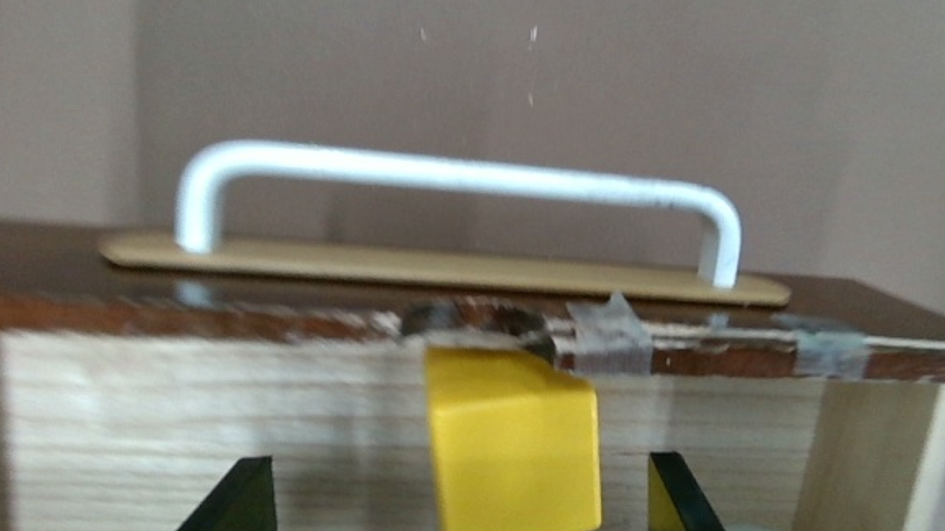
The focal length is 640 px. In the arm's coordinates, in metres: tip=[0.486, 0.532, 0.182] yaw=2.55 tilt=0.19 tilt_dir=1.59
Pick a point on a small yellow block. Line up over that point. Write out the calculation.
Small yellow block: pixel (513, 422)
Going straight down, the gripper lands at: (462, 457)
Gap right in the image ≈ 0.013 m
Gap up in the image ≈ 0.009 m
Image right, in the arm's axes = (cos(yaw), sin(yaw)) = (cos(2.55), sin(2.55)) = (-0.830, 0.558)
Image up, in the arm's axes = (-sin(yaw), cos(yaw)) = (-0.558, -0.830)
Move = gap right * image right + gap up * image up = 0.013 * (-0.830, 0.558) + 0.009 * (-0.558, -0.830) = (-0.016, 0.000) m
Goal = tip + move = (0.486, 0.532) + (-0.016, 0.000) = (0.470, 0.532) m
Length of the move = sqrt((-0.016)^2 + 0.000^2) = 0.016 m
Lined up already (within 0.02 m)? 0.016 < 0.02, so yes
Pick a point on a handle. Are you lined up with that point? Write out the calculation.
Handle: pixel (223, 163)
Going straight down, the gripper lands at: (462, 457)
Gap right in the image ≈ -0.060 m
Gap up in the image ≈ 0.075 m
Image right, in the arm's axes = (cos(yaw), sin(yaw)) = (cos(2.55), sin(2.55)) = (-0.830, 0.558)
Image up, in the arm's axes = (-sin(yaw), cos(yaw)) = (-0.558, -0.830)
Move = gap right * image right + gap up * image up = -0.060 * (-0.830, 0.558) + 0.075 * (-0.558, -0.830) = (0.008, -0.096) m
Goal = tip + move = (0.486, 0.532) + (0.008, -0.096) = (0.494, 0.436) m
Length of the move = sqrt(0.008^2 + (-0.096)^2) = 0.096 m
Lined up (within 0.02 m)? 0.096 >= 0.02, so no
